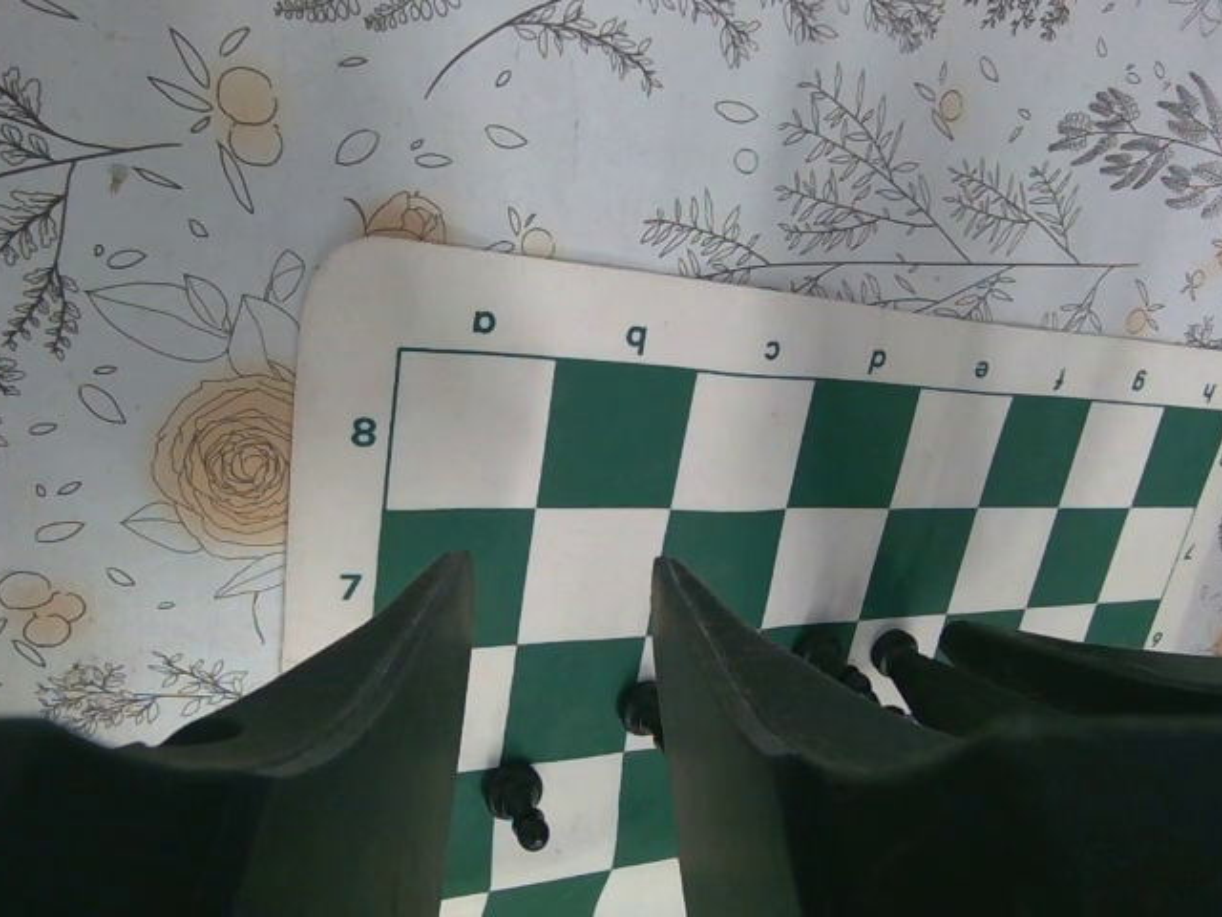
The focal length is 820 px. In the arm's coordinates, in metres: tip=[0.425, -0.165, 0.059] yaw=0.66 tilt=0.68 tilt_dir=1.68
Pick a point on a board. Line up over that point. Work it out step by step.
Board: at (896, 469)
Spot straight below the gripper: (485, 489)
Error right in the picture ≈ 0.123 m
Error up in the picture ≈ -0.009 m (measured in the arm's xy plane; from this camera angle, the point appears above the landing spot)
Picture right, in the arm's axes = (cos(yaw), sin(yaw)) = (cos(0.66), sin(0.66)) = (0.790, 0.613)
Picture up, in the arm's axes = (-sin(yaw), cos(yaw)) = (-0.613, 0.790)
Move = error right · picture right + error up · picture up = 0.123 · (0.790, 0.613) + (-0.009) · (-0.613, 0.790) = (0.103, 0.068) m
Goal = tip + move = (0.425, -0.165) + (0.103, 0.068) = (0.528, -0.097) m
Length of the move = √(0.103² + 0.068²) = 0.123 m
Lined up before the move (within 0.02 m)? 0.123 ≥ 0.02, so no
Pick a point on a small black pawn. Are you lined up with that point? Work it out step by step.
Small black pawn: at (514, 788)
Spot straight below the gripper: (485, 489)
Error right in the picture ≈ 0.002 m
Error up in the picture ≈ -0.082 m
Picture right, in the arm's axes = (cos(yaw), sin(yaw)) = (cos(0.66), sin(0.66)) = (0.790, 0.613)
Picture up, in the arm's axes = (-sin(yaw), cos(yaw)) = (-0.613, 0.790)
Move = error right · picture right + error up · picture up = 0.002 · (0.790, 0.613) + (-0.082) · (-0.613, 0.790) = (0.052, -0.064) m
Goal = tip + move = (0.425, -0.165) + (0.052, -0.064) = (0.477, -0.229) m
Length of the move = √(0.052² + (-0.064)²) = 0.082 m
Lined up (within 0.02 m)? 0.082 ≥ 0.02, so no
